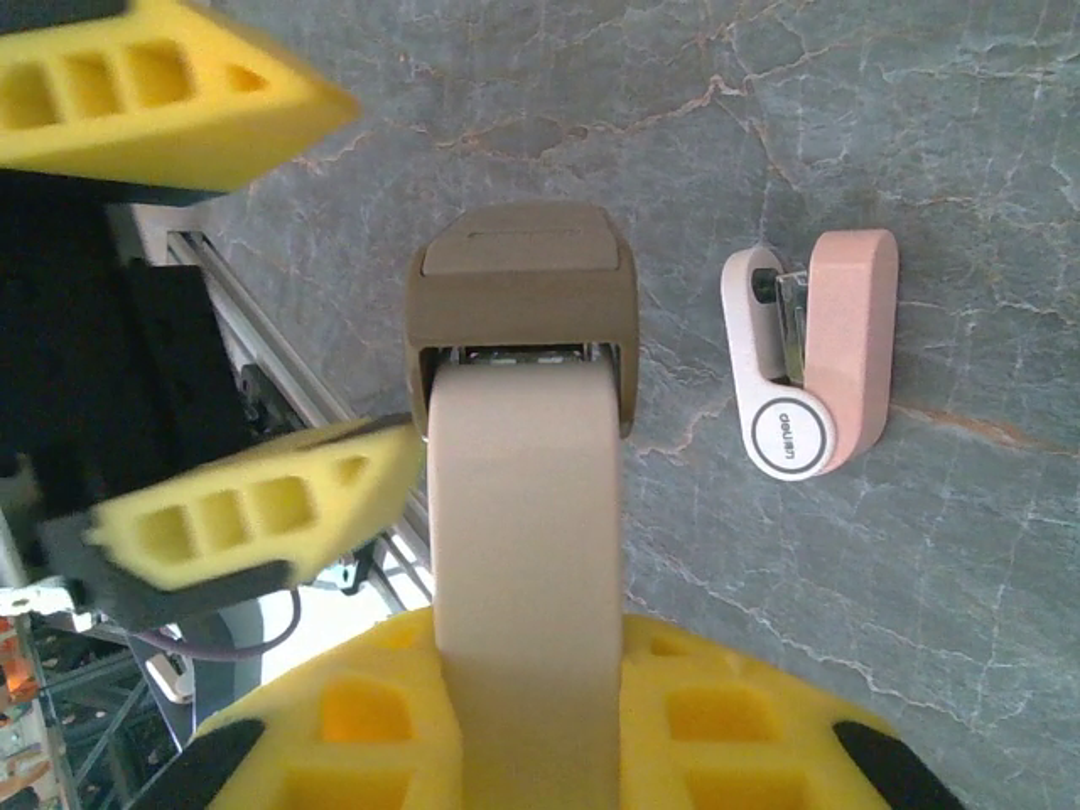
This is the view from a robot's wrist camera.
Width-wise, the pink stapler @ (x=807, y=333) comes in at 41 millimeters.
